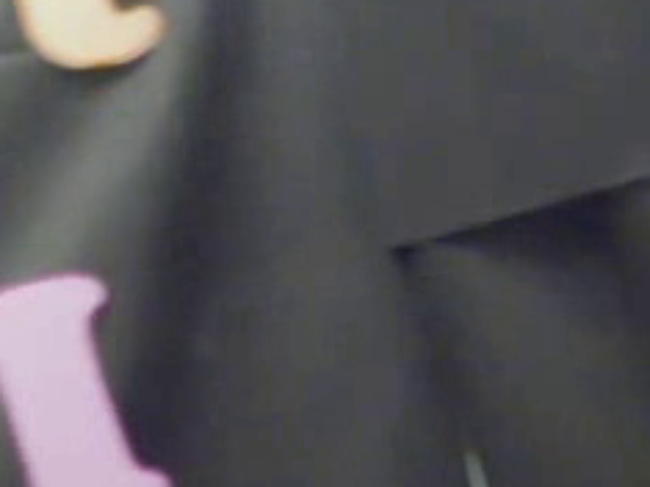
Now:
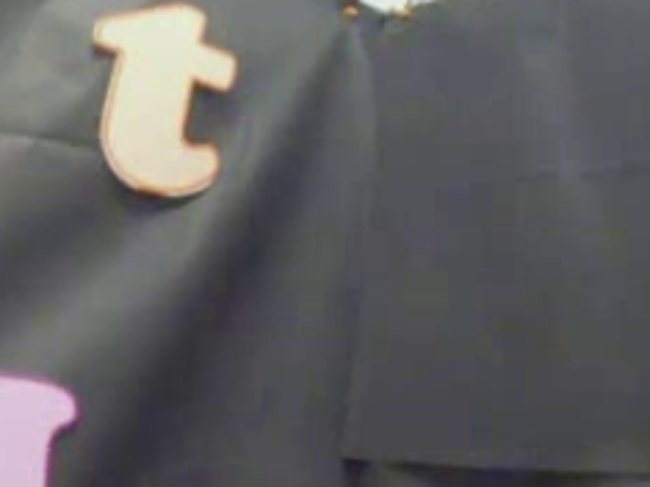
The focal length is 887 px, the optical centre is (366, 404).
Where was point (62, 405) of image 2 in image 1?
[87, 290]
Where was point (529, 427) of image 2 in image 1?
[550, 168]
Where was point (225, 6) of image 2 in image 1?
out of view
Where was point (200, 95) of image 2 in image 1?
out of view
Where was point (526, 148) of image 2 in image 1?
out of view
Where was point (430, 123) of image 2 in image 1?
out of view
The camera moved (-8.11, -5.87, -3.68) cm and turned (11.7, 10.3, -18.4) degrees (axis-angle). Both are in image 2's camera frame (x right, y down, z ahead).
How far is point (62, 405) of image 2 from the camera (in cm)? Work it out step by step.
Same point in image 1: (87, 290)
Lens distortion: too large to triangulate
Depth: about 75.5 cm
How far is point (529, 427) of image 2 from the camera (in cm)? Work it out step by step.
Same point in image 1: (550, 168)
Lens distortion: too large to triangulate
Depth: about 76.7 cm
